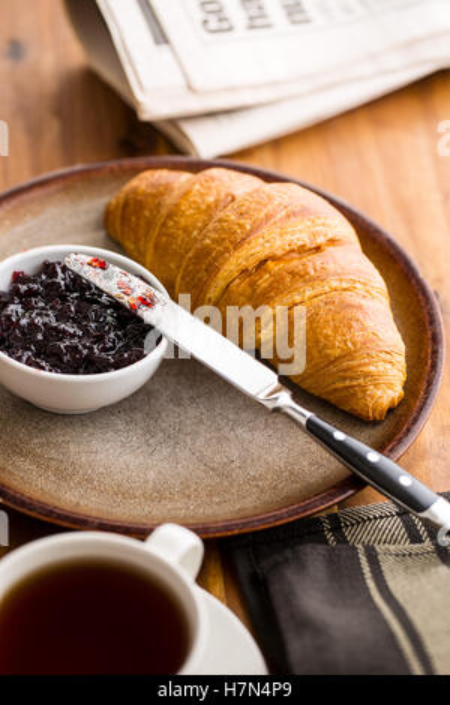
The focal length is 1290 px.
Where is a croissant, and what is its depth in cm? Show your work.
Location: (270, 270)
Edges: (135, 177), (405, 369)
Apparent span = sqrt((405 - 135)**2 + (369 - 177)**2) = 331 px
Real span ~ 15.2 cm
Depth = focal length * real span / apparent span = 1290 * 15.2 / 331 = 59.2 cm
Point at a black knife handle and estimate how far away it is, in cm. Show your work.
Location: (372, 467)
Edges: (306, 420), (429, 506)
Apparent span = sqrt((429 - 306)**2 + (506 - 420)**2) = 150 px
Real span ~ 6.0 cm
Depth = focal length * real span / apparent span = 1290 * 6.0 / 150 = 51.6 cm
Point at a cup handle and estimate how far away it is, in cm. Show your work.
Location: (177, 548)
Edges: (153, 531), (201, 563)
Apparent span = sqrt((201 - 153)**2 + (563 - 531)**2) = 58 px
Real span ~ 2.0 cm
Depth = focal length * real span / apparent span = 1290 * 2.0 / 58 = 44.5 cm
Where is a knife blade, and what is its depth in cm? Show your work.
Location: (177, 326)
Edges: (69, 255), (270, 389)
Apparent span = sqrt((270 - 69)**2 + (389 - 255)**2) = 242 px
Real span ~ 10.4 cm
Depth = focal length * real span / apparent span = 1290 * 10.4 / 242 = 55.4 cm
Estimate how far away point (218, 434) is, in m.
0.566
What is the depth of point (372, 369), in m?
0.567
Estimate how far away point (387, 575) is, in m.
0.504
